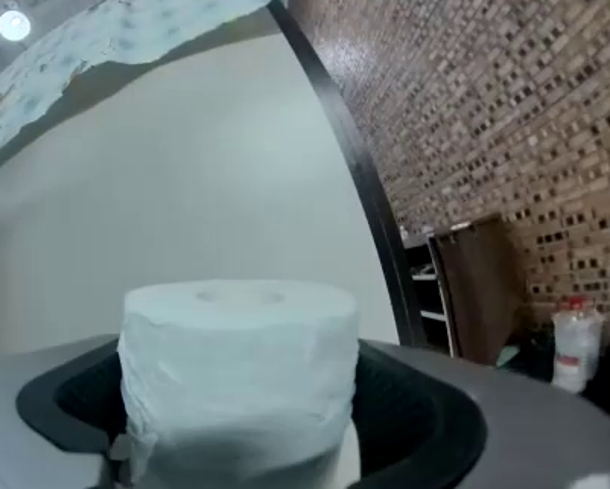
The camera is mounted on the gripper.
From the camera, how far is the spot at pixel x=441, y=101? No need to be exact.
156 cm
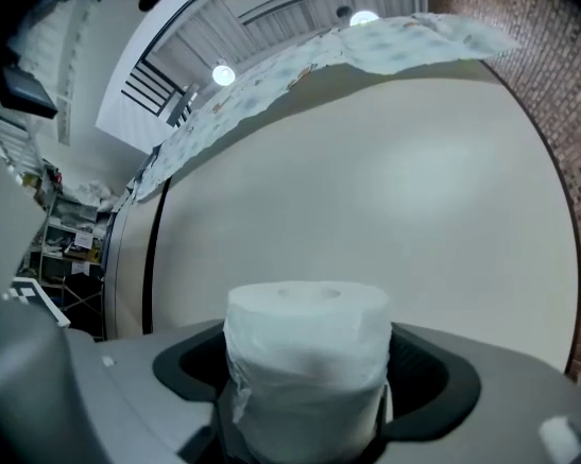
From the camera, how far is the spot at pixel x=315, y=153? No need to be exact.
19 cm
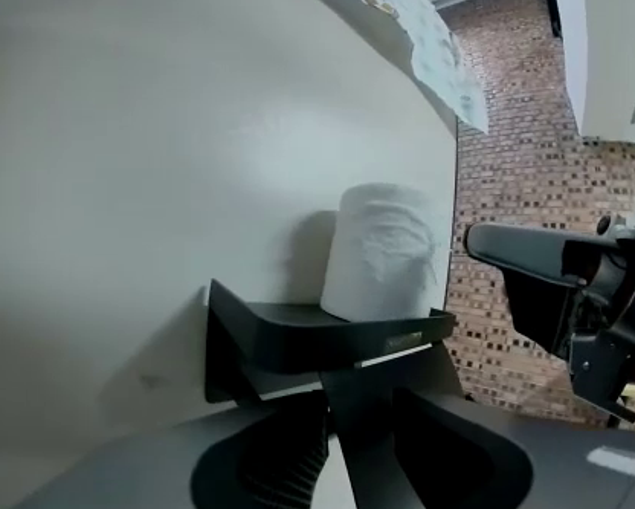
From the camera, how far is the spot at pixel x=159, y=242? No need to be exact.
15 cm
